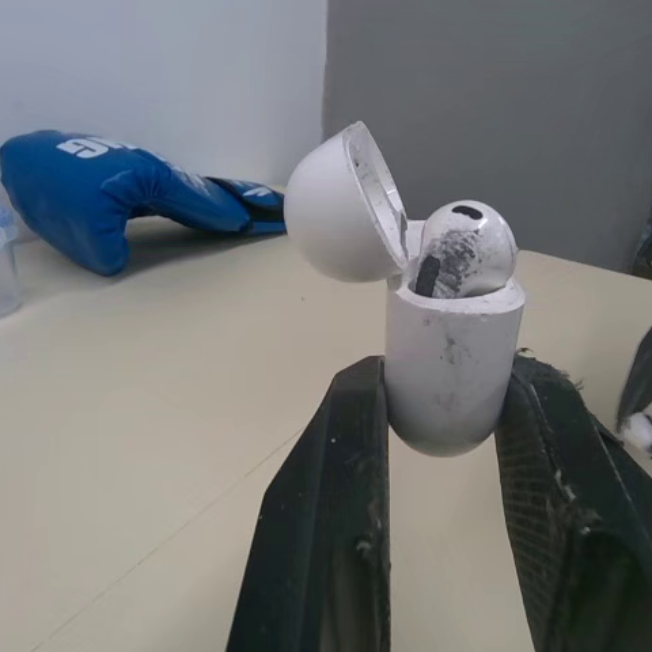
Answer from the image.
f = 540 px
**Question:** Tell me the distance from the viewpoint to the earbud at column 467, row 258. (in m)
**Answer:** About 0.074 metres from the camera.

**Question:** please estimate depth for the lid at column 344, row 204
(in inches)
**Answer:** Close to 2.8 inches.

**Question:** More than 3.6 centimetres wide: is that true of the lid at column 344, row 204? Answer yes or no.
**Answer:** no

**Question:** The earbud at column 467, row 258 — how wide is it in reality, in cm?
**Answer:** It's about 1.3 centimetres across.

